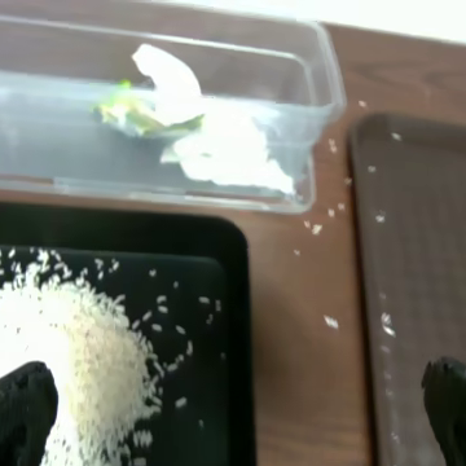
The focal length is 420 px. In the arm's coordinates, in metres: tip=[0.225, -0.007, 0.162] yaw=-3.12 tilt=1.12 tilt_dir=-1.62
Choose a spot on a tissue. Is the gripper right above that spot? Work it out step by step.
Tissue: at (228, 148)
Going straight down, the gripper lands: below the picture
Offset right in the picture ≈ 0.011 m
Offset up in the picture ≈ 0.210 m
Picture right, in the arm's axes = (cos(yaw), sin(yaw)) = (cos(-3.12), sin(-3.12)) = (-1.000, -0.022)
Picture up, in the arm's axes = (-sin(yaw), cos(yaw)) = (0.022, -1.000)
Move = offset right · picture right + offset up · picture up = 0.011 · (-1.000, -0.022) + 0.210 · (0.022, -1.000) = (-0.006, -0.210) m
Goal = tip + move = (0.225, -0.007) + (-0.006, -0.210) = (0.219, -0.217) m
Length of the move = √((-0.006)² + (-0.210)²) = 0.210 m
Lined up (within 0.02 m)? 0.210 ≥ 0.02, so no
